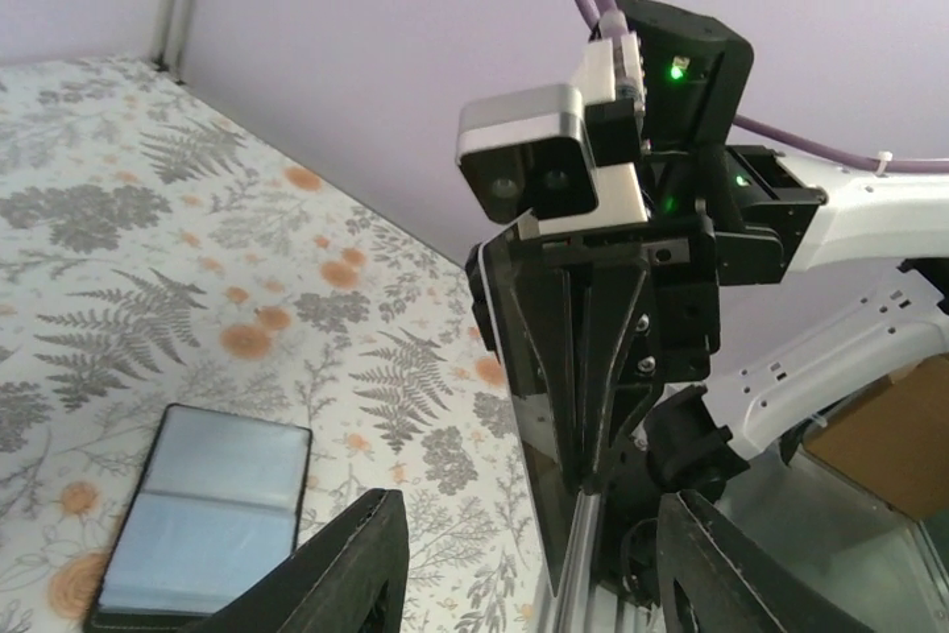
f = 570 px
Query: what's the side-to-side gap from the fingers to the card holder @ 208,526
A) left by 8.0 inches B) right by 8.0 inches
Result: A
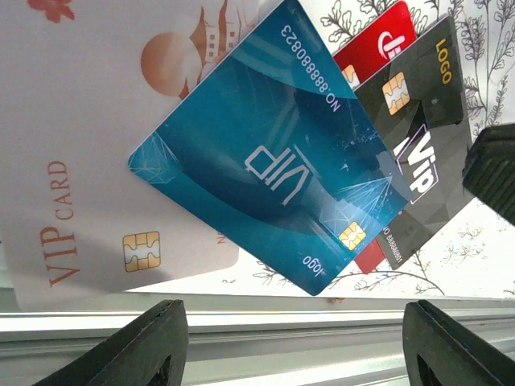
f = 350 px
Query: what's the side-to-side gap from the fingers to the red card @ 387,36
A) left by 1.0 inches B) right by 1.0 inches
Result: B
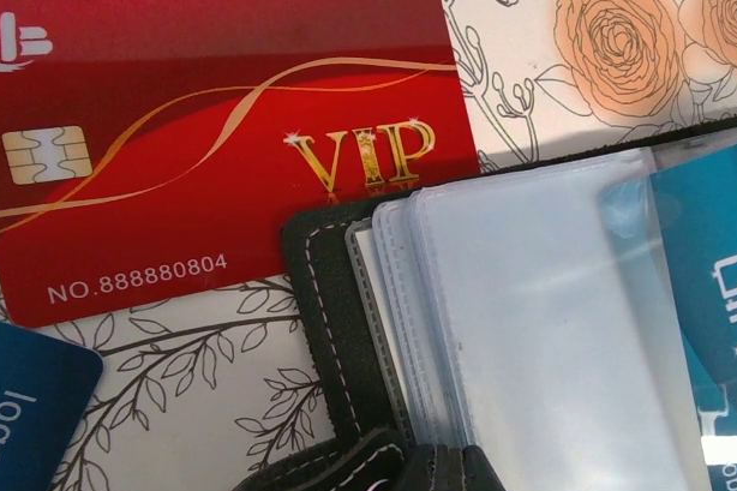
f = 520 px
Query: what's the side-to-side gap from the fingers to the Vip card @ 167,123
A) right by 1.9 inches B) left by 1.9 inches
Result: B
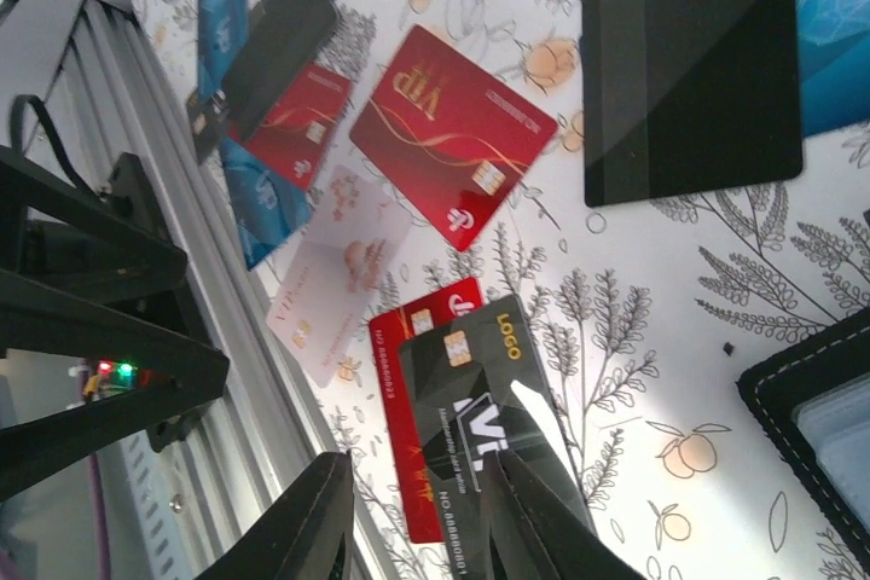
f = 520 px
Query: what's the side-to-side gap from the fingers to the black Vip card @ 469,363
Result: Right by 0.6 inches.
